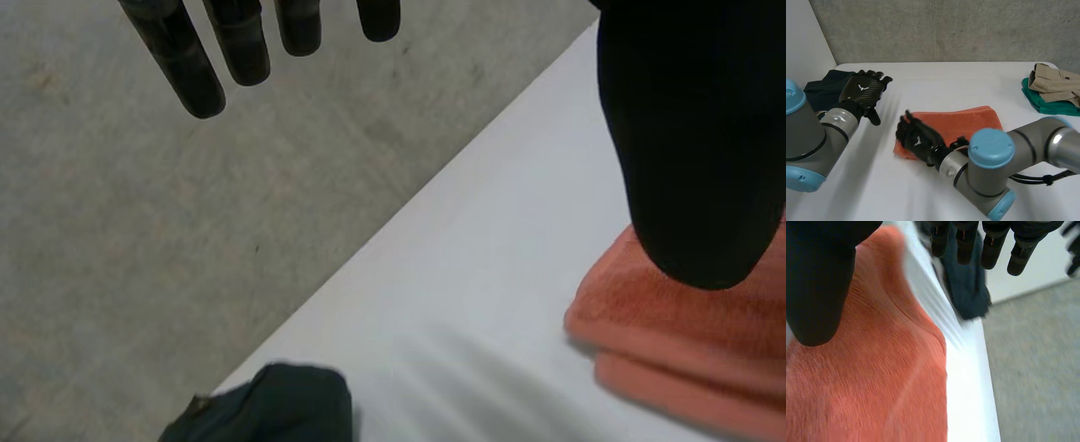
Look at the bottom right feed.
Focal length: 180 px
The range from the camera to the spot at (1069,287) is 725 millimetres.
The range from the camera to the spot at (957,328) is 457 millimetres.
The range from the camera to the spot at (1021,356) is 672 millimetres.
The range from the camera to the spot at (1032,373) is 620 millimetres.
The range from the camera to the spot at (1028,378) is 618 millimetres.
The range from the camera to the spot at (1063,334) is 638 millimetres.
